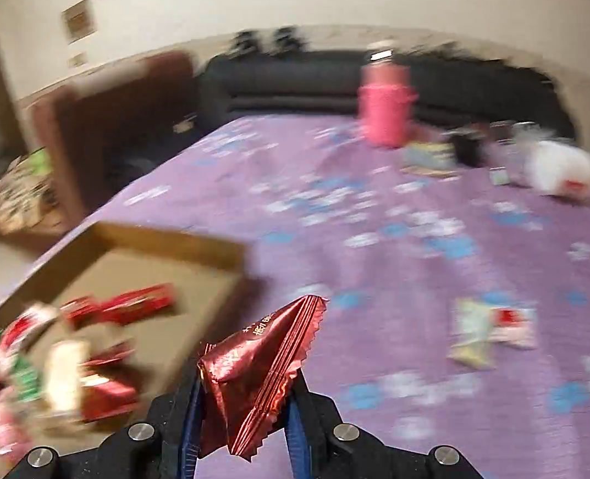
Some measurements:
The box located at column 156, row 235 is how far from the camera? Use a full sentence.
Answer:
The z-distance from the camera to the box located at column 156, row 235 is 321 mm.
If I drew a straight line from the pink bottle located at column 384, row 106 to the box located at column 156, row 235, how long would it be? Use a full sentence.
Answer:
The straight-line distance between the pink bottle located at column 384, row 106 and the box located at column 156, row 235 is 420 mm.
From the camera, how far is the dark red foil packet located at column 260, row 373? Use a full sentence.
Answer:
From where the picture was taken, the dark red foil packet located at column 260, row 373 is about 94 mm away.
